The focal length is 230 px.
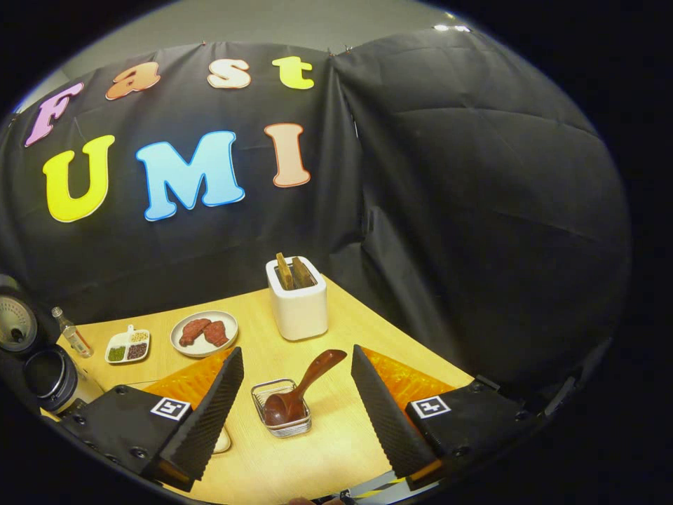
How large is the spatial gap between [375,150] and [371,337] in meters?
0.843

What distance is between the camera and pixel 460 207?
68.6cm

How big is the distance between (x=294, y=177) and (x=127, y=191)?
2.112 feet

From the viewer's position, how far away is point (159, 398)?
0.050m

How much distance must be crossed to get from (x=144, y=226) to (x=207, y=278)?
12.92 inches

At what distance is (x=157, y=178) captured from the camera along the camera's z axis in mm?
533

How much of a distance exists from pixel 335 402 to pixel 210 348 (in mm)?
351

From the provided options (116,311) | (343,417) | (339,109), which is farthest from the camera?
(339,109)

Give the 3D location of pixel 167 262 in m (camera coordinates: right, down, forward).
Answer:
(-0.583, 0.038, 0.620)

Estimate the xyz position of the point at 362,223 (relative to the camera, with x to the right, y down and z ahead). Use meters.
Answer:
(0.123, -0.154, 1.050)

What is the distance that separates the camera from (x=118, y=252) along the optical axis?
0.497 metres

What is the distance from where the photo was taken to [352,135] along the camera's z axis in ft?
3.065

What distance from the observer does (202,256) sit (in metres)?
0.695

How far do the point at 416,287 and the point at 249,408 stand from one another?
80.5cm

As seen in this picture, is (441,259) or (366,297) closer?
(441,259)

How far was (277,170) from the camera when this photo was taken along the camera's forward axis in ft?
2.621

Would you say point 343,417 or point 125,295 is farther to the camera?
point 125,295

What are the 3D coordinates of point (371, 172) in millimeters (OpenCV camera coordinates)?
(171, -413, 965)

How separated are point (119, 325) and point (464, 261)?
1283mm

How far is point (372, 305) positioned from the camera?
1052mm

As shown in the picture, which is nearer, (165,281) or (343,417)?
(343,417)

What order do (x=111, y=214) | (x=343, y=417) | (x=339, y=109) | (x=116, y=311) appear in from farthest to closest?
(x=339, y=109), (x=116, y=311), (x=111, y=214), (x=343, y=417)

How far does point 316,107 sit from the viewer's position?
83.5 centimetres
